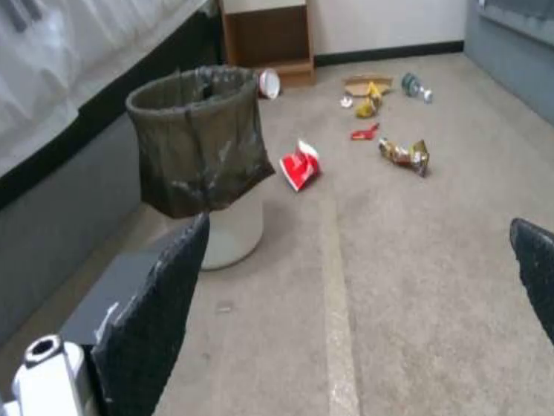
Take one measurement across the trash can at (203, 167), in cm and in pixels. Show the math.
Actual size ≈ 24.1 cm
Edges: (140, 180), (266, 156)
Apparent size = √((266 − 140)² + (180 − 156)²) = 128 px
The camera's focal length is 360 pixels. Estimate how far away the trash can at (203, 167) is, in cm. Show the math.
Distance from the camera = focal length × actual size / apparent size = 360 × 24.1 / 128 = 67.8 cm
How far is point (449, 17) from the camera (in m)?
1.858
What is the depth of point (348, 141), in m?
1.164
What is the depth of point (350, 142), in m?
1.162
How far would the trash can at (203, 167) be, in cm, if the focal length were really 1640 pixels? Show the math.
Distance from the camera = focal length × actual size / apparent size = 1640 × 24.1 / 128 = 308.8 cm
